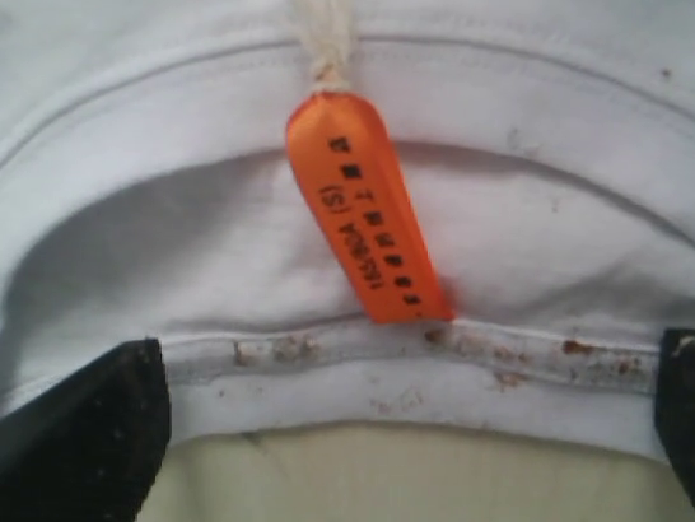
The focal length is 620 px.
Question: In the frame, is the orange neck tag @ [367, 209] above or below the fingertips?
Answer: above

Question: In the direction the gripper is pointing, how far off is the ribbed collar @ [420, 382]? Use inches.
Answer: 0.4

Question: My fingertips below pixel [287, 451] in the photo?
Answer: no

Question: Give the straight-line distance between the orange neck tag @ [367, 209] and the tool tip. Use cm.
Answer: 3.8

